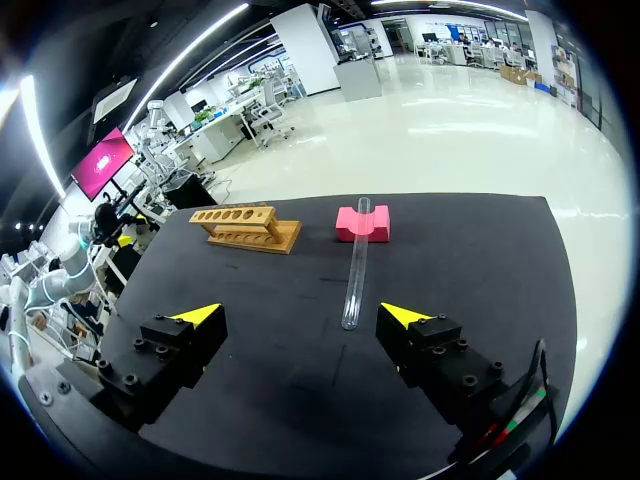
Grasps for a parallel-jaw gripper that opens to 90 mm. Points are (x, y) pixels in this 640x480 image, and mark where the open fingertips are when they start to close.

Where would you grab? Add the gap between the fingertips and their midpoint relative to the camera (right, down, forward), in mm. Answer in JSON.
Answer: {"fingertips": [[348, 252], [374, 253]], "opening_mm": 42, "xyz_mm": [82, 31, 309]}

